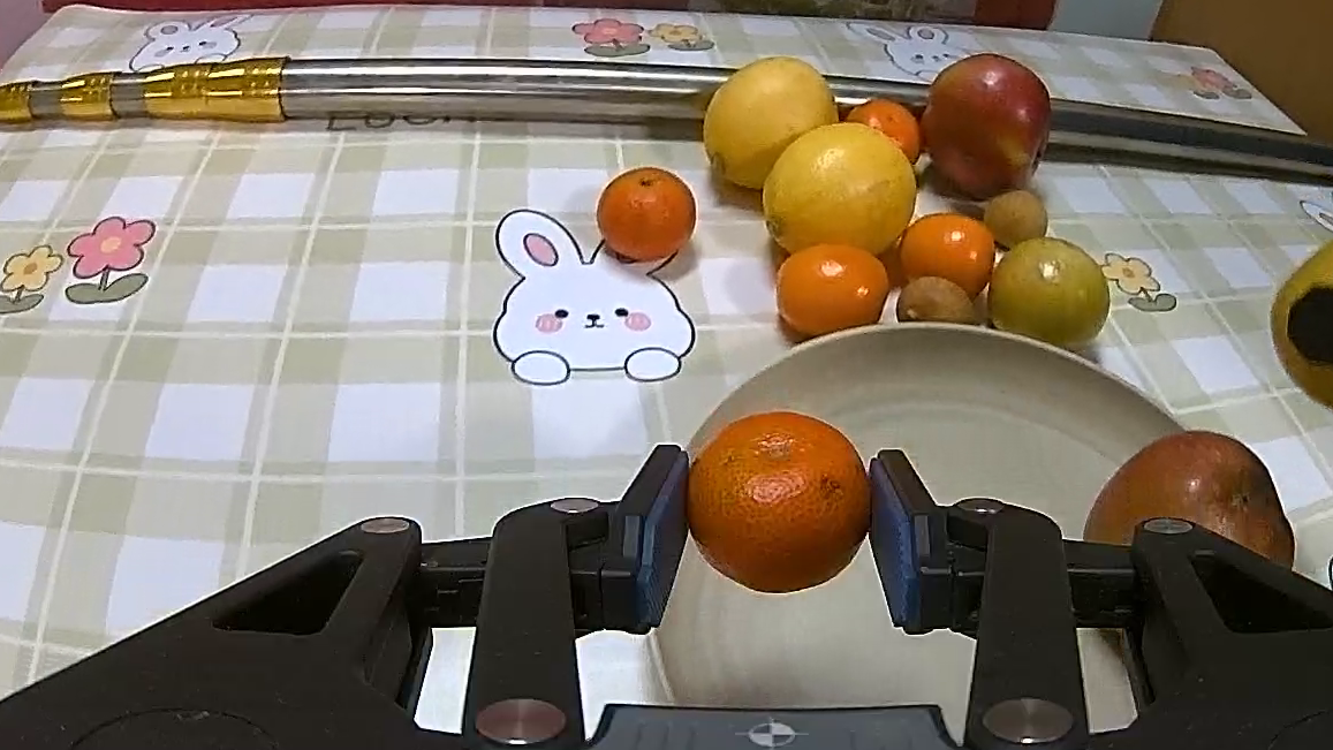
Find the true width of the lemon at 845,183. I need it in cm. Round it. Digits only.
6
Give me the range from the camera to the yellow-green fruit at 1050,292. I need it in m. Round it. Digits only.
0.28
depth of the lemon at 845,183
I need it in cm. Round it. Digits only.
30
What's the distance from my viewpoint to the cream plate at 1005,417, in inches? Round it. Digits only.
11
